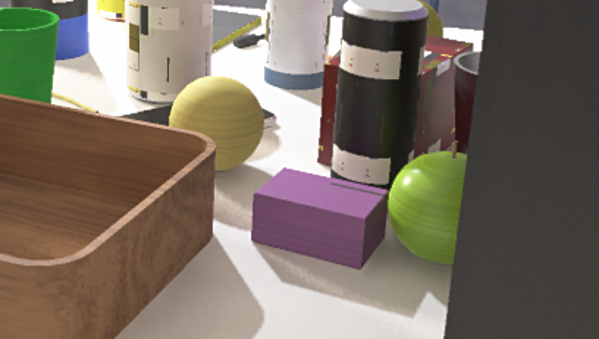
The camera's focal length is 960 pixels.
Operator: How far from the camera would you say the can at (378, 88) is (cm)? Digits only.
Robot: 60
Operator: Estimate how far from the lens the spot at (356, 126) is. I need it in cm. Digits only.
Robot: 61
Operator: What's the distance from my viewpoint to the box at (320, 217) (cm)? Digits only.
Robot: 56
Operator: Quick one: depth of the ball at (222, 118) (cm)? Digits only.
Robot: 64
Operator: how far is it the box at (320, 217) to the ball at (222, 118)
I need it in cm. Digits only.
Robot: 12
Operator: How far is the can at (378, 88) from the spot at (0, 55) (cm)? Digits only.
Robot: 27
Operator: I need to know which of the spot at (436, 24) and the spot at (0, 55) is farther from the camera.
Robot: spot at (436, 24)
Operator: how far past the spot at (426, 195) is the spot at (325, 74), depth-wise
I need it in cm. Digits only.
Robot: 13
